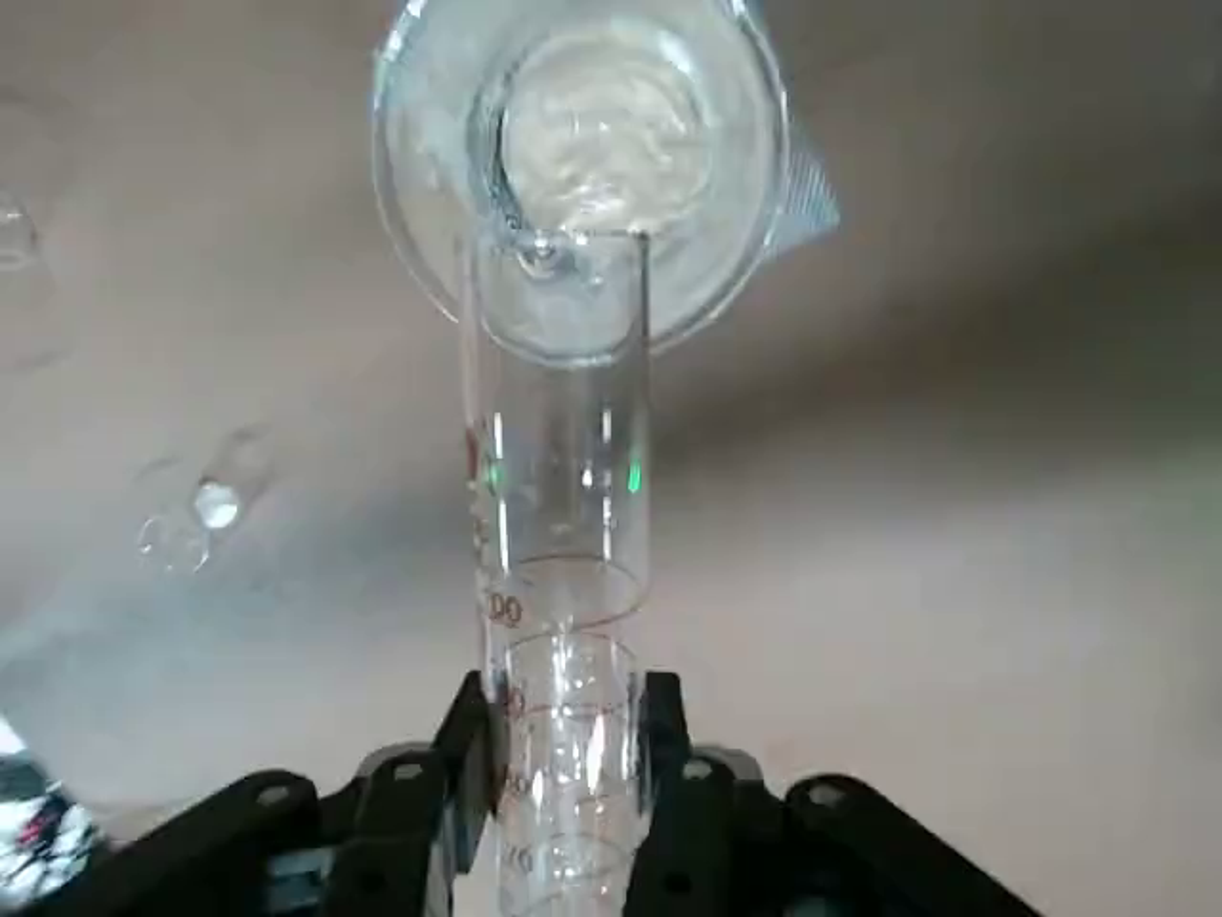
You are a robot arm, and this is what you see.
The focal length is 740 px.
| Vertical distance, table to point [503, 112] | 133 millimetres |
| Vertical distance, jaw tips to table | 297 millimetres |
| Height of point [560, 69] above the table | 134 millimetres |
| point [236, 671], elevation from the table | 0 millimetres |
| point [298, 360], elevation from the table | 0 millimetres |
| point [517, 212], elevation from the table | 134 millimetres |
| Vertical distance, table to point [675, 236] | 133 millimetres |
